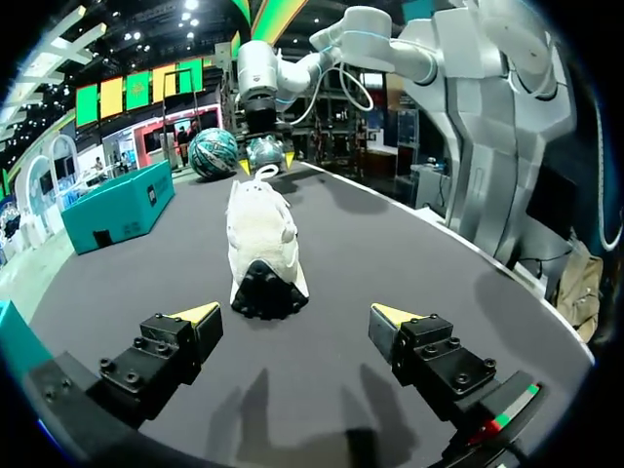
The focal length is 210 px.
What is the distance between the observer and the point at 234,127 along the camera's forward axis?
209.5 cm

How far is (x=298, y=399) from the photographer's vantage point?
13.0 centimetres

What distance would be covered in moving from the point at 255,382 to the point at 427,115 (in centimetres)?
78.5

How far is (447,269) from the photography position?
260 mm

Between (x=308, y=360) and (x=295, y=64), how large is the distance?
653 mm

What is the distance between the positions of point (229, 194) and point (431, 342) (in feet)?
2.111

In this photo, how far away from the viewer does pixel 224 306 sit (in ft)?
0.739

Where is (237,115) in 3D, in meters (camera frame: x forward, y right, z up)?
(2.053, -0.799, 1.387)

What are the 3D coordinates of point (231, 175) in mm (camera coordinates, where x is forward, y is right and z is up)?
(877, -337, 267)

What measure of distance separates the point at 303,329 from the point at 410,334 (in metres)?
0.159

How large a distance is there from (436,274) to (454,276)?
0.110 ft

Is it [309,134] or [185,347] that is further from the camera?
[309,134]

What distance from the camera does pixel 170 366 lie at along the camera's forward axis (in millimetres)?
47

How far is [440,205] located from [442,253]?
94.9cm

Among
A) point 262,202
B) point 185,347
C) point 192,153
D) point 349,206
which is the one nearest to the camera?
point 185,347

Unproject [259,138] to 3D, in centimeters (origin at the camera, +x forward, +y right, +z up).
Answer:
(41.4, -10.0, 20.8)

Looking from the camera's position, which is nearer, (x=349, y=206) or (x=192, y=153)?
(x=349, y=206)

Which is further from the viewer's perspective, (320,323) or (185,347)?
(320,323)

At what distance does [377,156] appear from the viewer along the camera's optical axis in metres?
3.278

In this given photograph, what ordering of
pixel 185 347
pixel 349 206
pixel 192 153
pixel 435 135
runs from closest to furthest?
1. pixel 185 347
2. pixel 349 206
3. pixel 192 153
4. pixel 435 135

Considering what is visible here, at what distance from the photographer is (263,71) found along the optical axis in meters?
0.370

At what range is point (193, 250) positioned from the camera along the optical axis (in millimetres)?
338

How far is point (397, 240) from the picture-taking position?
34.2 cm
